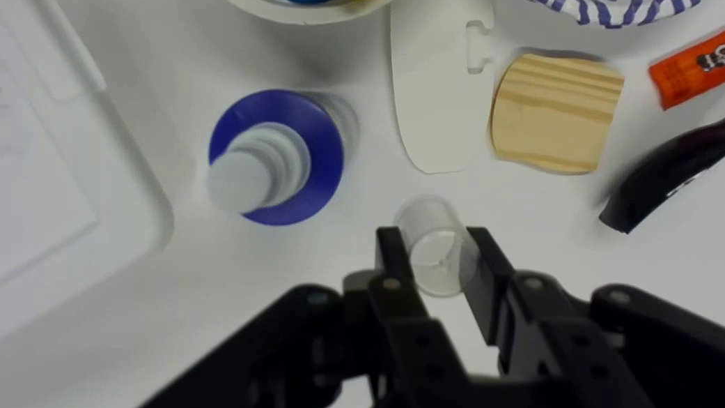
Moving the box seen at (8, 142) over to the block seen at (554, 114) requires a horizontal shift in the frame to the right.
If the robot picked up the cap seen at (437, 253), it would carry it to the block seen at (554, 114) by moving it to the right in the frame.
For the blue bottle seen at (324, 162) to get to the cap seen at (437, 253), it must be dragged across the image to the right.
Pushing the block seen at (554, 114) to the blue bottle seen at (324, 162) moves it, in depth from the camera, closer
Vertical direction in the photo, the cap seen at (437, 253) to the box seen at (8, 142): up.
